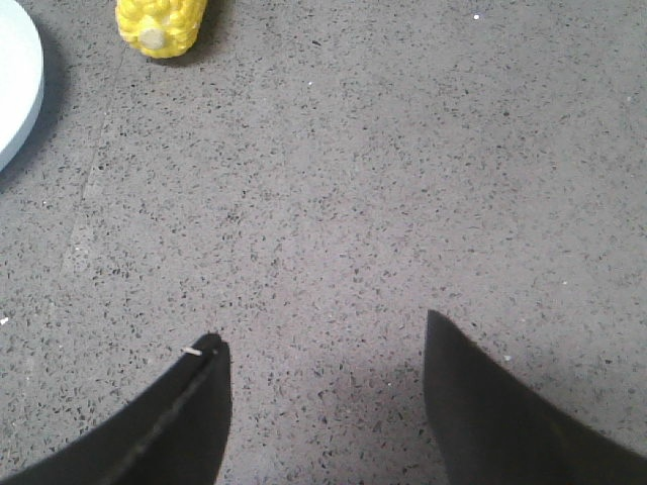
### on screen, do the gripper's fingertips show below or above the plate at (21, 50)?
below

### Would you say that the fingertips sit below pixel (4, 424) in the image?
no

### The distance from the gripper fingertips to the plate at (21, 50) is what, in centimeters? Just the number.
30.5

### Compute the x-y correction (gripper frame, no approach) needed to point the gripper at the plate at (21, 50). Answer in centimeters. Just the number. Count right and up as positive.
(-18.9, 6.7)

